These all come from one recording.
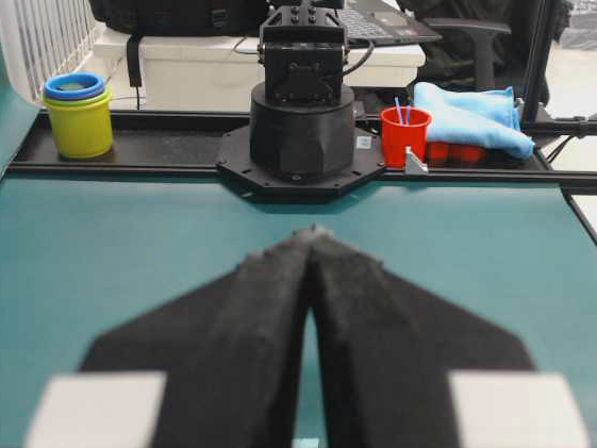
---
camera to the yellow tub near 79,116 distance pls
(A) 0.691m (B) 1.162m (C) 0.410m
(A)
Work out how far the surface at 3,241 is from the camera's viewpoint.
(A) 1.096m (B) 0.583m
(B)
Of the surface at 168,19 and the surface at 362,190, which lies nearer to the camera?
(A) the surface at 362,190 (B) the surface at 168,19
(A)
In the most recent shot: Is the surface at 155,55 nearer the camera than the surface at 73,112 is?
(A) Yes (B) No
(B)
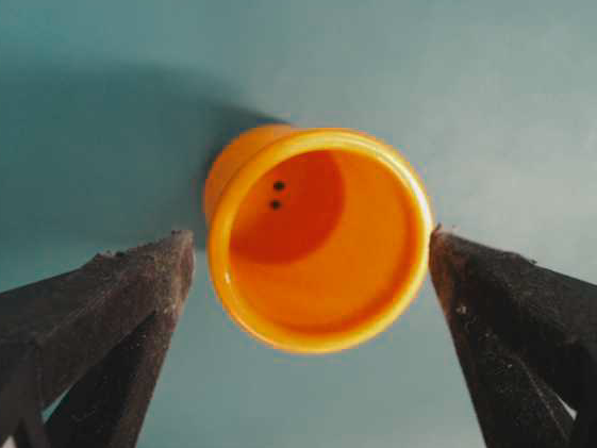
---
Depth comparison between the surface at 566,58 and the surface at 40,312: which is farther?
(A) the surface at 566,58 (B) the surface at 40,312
(A)
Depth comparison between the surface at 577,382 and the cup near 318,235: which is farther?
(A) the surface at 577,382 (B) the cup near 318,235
(B)
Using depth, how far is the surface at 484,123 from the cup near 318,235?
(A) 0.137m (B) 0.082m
(B)
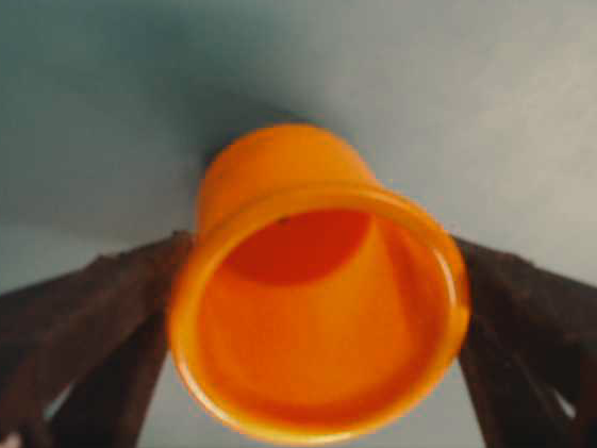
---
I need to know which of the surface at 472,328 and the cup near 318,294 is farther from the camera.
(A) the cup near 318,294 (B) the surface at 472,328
(A)
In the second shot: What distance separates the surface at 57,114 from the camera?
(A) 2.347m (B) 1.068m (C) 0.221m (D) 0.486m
(C)
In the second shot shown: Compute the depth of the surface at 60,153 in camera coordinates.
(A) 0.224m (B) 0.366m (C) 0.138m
(A)
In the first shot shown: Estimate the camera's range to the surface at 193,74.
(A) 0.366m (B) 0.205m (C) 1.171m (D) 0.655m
(C)
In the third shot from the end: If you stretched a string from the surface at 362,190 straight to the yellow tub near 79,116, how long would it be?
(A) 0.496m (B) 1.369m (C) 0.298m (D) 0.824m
(C)
